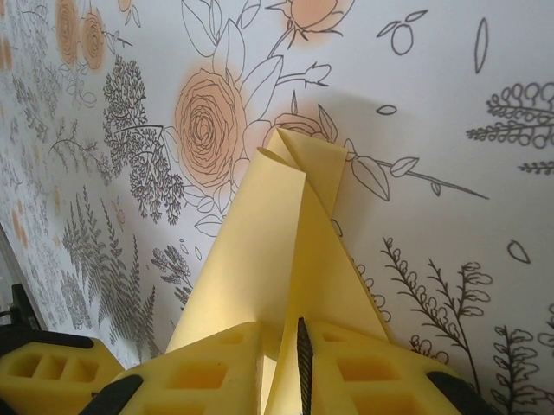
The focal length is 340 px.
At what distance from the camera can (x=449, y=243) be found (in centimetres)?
6.6

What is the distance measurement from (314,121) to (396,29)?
26mm

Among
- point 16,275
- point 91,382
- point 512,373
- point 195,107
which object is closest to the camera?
point 512,373

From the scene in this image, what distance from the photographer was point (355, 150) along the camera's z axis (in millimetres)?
77

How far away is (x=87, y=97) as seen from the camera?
0.186 metres

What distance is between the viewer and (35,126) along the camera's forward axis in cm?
27.8

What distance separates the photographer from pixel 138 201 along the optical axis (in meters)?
0.160

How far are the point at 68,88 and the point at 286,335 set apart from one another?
0.675ft

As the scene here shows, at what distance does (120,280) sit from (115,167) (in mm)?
66

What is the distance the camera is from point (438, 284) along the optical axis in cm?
6.8

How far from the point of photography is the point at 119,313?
20.4cm

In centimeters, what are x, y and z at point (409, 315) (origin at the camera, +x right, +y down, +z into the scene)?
(2.9, 2.4, 7.4)

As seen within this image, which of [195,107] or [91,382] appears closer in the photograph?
[195,107]

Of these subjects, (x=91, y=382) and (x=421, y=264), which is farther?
(x=91, y=382)

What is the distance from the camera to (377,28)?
69 millimetres

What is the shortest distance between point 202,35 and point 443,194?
0.089 meters

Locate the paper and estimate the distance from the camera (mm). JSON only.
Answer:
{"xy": [268, 242], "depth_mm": 92}

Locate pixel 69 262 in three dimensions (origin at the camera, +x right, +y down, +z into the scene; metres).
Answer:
(-0.167, 0.044, 0.266)
